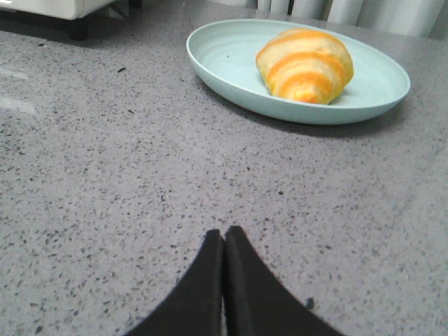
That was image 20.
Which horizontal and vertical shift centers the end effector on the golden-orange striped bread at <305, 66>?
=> 64 millimeters right and 45 millimeters up.
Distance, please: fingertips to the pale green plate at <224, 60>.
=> Around 271 millimeters to the pale green plate at <224, 60>.
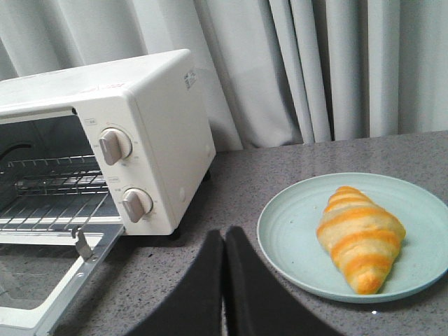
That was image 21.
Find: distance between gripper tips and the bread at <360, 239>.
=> Roughly 246 millimeters.
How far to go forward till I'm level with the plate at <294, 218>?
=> Estimated 281 millimeters.
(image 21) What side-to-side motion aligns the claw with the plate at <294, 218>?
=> Roughly 89 millimeters right for the plate at <294, 218>.
